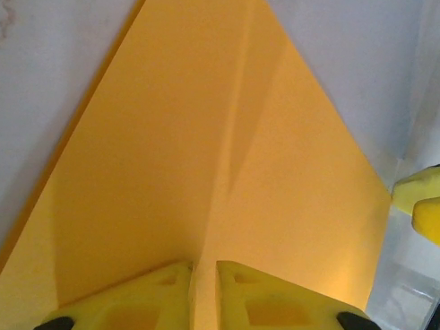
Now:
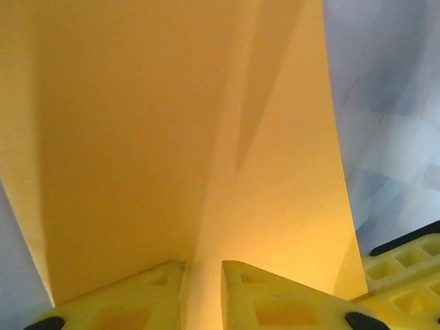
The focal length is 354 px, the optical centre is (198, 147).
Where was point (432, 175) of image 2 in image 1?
hidden
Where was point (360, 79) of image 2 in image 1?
[373, 160]
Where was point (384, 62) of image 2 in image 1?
[391, 143]
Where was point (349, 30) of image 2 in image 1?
[367, 126]
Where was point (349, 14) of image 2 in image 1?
[367, 116]
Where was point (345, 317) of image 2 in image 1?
on the gripper
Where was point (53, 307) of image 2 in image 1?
on the gripper
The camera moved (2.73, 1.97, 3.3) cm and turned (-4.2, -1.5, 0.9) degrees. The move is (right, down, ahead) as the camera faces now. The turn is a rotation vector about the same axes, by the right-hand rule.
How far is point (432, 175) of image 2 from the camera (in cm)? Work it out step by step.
In image 1: hidden, so can't triangulate
Depth by eye ≈ 26.4 cm
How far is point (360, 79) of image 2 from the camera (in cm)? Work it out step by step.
In image 1: (373, 160)
Lens distortion: small
Corrected for the turn = (373, 160) rotated by (4.2, 1.5, -0.9) degrees = (385, 131)
Parallax in y = 131 - 79 = 52 px
Pixels from centre = 131 - 147 = -16 px
Depth = (focal length * move down - pixels from centre * move ahead) / parallax = (354 * 1.97 - (-16) * 3.3) / 52 = (697.38 - (-52.8)) / 52 = 750.18 / 52 = 14.4 cm
